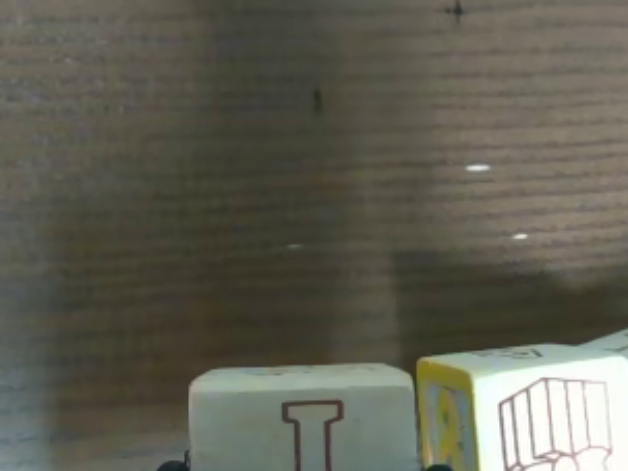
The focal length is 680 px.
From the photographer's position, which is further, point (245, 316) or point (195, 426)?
point (245, 316)

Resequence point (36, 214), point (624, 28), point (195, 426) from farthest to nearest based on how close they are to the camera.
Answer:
1. point (624, 28)
2. point (36, 214)
3. point (195, 426)

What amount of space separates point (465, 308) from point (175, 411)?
0.065 meters

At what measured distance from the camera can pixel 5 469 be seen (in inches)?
4.95

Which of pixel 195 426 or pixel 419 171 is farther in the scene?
pixel 419 171

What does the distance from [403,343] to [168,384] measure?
0.049m

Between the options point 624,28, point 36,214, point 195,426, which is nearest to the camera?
point 195,426

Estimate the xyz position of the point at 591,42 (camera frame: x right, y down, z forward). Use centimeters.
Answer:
(6.4, -4.4, 15.7)

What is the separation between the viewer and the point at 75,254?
132mm

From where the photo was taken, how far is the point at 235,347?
0.136 metres

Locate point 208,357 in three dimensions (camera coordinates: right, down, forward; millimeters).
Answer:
(-21, 25, 135)

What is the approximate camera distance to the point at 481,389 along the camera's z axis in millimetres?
114

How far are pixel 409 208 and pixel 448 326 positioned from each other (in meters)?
0.027

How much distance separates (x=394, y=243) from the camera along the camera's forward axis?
0.144 m

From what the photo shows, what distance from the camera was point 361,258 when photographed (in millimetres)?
142

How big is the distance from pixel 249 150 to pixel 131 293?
0.038m

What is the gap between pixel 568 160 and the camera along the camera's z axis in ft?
0.503

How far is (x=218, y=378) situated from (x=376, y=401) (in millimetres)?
22

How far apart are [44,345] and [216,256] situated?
38 millimetres

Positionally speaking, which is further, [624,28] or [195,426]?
[624,28]

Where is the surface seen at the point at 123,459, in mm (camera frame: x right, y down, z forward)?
(-38, 44, 130)

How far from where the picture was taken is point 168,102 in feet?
0.453

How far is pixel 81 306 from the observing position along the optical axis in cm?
13.1
